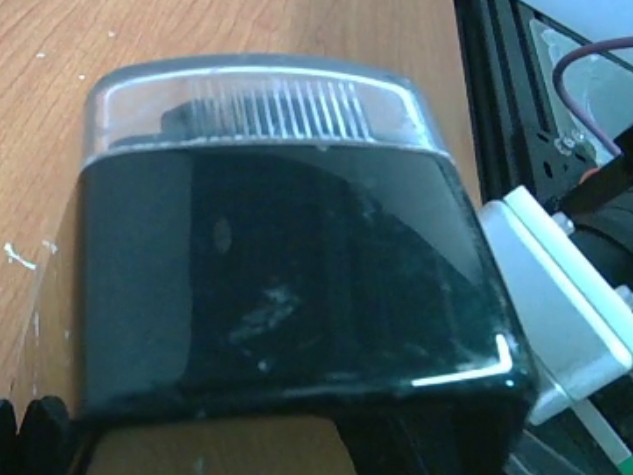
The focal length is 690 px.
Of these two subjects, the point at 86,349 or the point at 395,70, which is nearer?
the point at 86,349

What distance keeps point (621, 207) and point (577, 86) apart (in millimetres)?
432

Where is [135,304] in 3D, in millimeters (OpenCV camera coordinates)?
(-16, 6, 61)

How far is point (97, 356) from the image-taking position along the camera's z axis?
5.9cm

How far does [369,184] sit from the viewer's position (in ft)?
0.233

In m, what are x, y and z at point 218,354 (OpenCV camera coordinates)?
(-0.009, 0.010, 0.060)

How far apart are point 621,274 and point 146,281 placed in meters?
0.191

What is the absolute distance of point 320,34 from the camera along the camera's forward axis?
46.7 centimetres

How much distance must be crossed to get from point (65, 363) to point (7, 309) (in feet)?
0.682

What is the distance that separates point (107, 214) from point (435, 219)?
0.108 feet

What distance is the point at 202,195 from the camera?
6.7 centimetres

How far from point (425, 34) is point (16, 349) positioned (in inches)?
16.36

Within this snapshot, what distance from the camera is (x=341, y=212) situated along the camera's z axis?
68 mm

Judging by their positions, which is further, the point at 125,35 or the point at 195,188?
the point at 125,35

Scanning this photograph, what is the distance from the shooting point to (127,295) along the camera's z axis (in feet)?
0.201

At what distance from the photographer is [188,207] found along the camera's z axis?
0.217ft

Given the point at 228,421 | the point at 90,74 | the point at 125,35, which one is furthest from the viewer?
the point at 125,35

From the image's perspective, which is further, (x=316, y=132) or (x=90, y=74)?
(x=90, y=74)

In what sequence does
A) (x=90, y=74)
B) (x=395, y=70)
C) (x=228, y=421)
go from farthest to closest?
1. (x=395, y=70)
2. (x=90, y=74)
3. (x=228, y=421)

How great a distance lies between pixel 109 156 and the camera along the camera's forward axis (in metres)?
0.069

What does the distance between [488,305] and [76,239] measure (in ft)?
0.132

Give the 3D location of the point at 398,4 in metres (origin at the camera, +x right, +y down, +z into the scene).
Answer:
(0.065, -0.187, 0.553)

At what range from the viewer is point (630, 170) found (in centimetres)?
40.5
